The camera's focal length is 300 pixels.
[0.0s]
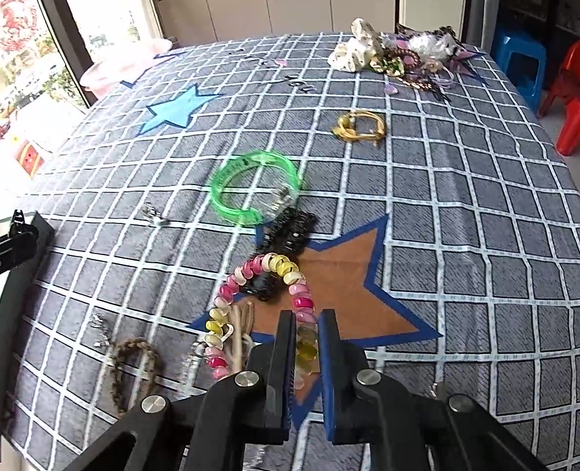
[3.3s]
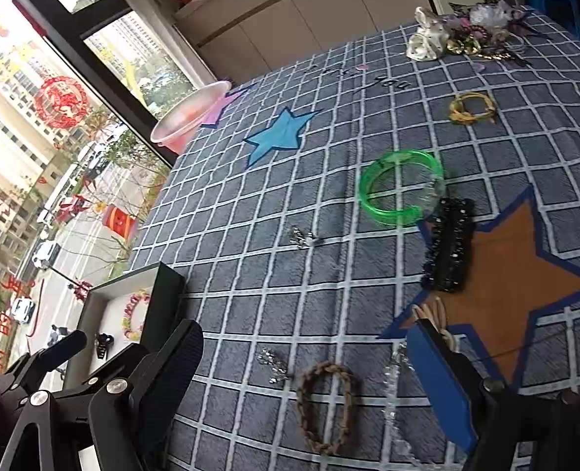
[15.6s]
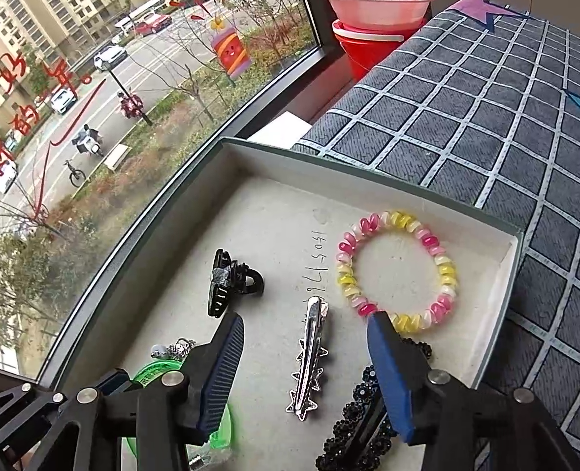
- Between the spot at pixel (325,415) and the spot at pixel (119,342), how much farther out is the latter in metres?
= 0.06
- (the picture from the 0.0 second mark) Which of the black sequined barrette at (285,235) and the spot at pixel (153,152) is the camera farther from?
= spot at pixel (153,152)
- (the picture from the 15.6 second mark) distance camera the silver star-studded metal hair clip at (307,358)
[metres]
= 0.14
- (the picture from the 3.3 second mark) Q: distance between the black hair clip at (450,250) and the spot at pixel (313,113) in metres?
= 0.29
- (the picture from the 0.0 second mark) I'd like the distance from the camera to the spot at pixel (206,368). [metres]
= 0.18
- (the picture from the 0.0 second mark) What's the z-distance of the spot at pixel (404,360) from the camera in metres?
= 0.17
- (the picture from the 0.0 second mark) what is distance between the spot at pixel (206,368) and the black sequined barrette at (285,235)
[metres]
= 0.11
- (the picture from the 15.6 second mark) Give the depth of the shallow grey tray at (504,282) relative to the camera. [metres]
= 0.12
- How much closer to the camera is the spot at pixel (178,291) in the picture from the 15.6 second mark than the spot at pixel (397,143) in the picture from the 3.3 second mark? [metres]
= 0.09
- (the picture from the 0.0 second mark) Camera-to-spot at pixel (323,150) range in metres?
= 0.28
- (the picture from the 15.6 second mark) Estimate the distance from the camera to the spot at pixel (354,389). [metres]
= 0.13
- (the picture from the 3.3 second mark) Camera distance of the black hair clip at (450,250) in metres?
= 0.19
